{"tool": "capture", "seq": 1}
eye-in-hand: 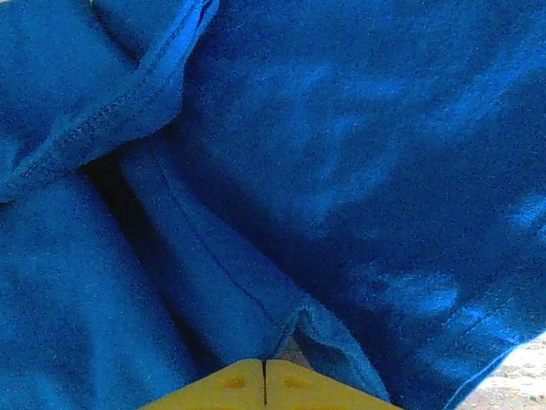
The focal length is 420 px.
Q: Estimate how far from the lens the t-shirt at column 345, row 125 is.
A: Approximately 132 millimetres.
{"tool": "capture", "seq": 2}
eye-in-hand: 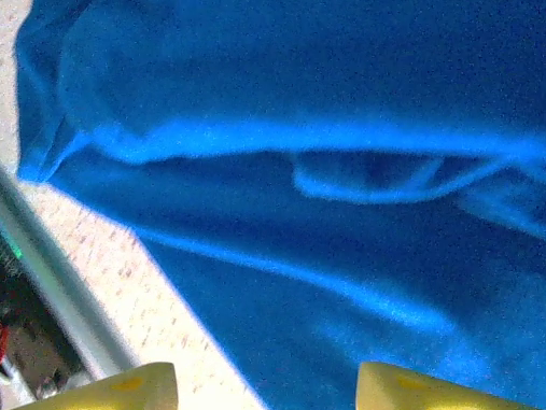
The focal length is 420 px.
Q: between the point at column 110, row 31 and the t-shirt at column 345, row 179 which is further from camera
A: The point at column 110, row 31.
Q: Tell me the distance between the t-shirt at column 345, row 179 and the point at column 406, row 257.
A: Approximately 29 millimetres.
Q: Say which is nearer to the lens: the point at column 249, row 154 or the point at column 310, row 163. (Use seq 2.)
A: The point at column 310, row 163.
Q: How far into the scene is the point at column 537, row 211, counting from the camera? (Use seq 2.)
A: Approximately 98 millimetres.
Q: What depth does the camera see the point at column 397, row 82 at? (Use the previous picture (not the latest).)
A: Approximately 123 millimetres.
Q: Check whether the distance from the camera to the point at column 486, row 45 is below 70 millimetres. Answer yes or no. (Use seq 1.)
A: No.
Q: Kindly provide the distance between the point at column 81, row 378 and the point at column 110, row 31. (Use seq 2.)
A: Approximately 208 millimetres.
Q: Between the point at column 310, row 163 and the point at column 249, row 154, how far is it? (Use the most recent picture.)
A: Approximately 33 millimetres.
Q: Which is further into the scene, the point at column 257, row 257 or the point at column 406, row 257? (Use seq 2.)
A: The point at column 257, row 257.
